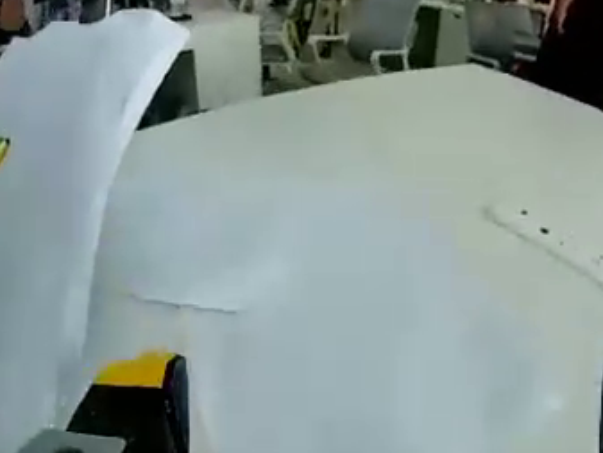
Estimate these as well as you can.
How far away from the viewer does the surface at [220, 342] sit? 9.9 inches
What depth would a depth sensor at the camera report for the white table at [412, 170]? 16.7 inches
Tell me by how much the surface at [127, 156] is farther from the camera than the surface at [195, 213]. 4.5 inches
Give the depth of the surface at [385, 61] relative to the camera. 76.8 inches
Could you work out the distance between the white table at [412, 170] and the surface at [220, 342]? 11.5 inches
Can you estimate how far the surface at [167, 88] is from the surface at [308, 443]? 75.6 inches
